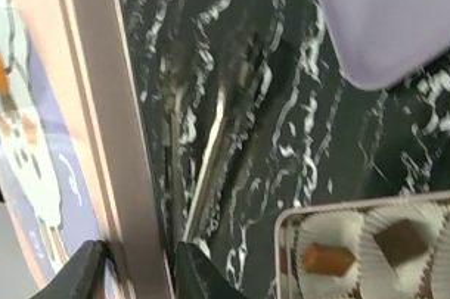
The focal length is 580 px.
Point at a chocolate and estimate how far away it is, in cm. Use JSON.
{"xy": [400, 243], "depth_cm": 38.3}
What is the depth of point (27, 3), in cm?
14.1
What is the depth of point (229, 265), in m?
0.575
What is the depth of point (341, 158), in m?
0.465
